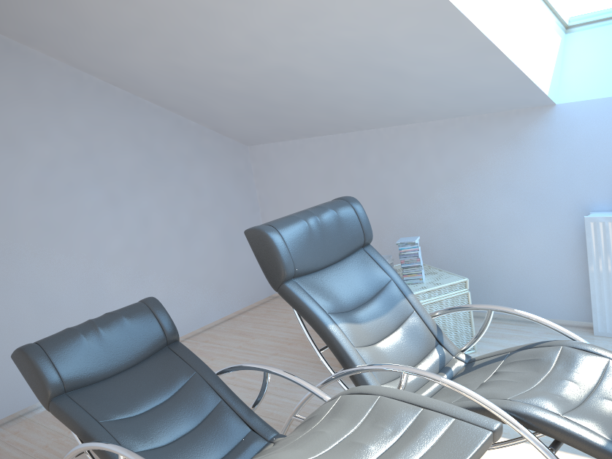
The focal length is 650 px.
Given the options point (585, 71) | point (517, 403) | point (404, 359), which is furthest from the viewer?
point (585, 71)

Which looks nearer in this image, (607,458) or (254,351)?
(607,458)

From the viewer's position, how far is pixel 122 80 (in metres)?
4.94

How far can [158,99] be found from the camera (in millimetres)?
5233

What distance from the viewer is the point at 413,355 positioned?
10.4 feet

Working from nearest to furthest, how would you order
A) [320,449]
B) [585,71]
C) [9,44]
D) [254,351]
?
[320,449], [585,71], [9,44], [254,351]

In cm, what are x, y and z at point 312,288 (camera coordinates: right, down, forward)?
(3, 28, 310)

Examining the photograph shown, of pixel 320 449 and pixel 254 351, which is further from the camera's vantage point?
pixel 254 351

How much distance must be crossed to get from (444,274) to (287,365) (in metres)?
1.28

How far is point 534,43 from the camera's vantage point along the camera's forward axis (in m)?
3.93

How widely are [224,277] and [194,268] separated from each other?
1.17 ft

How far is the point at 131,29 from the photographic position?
405cm

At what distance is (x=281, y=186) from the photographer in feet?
19.5

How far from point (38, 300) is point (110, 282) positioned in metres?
0.59

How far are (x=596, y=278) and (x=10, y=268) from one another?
154 inches

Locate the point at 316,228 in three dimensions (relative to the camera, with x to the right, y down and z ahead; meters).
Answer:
(0.05, -0.01, 3.24)

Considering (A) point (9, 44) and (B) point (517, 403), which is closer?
(B) point (517, 403)

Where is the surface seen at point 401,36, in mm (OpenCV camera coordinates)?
(524, -1064, 3613)

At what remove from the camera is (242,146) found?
6066mm

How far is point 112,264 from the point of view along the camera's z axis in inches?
199

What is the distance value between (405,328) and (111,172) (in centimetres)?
287

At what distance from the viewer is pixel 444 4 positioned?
3.23 metres

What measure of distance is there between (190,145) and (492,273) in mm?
2728
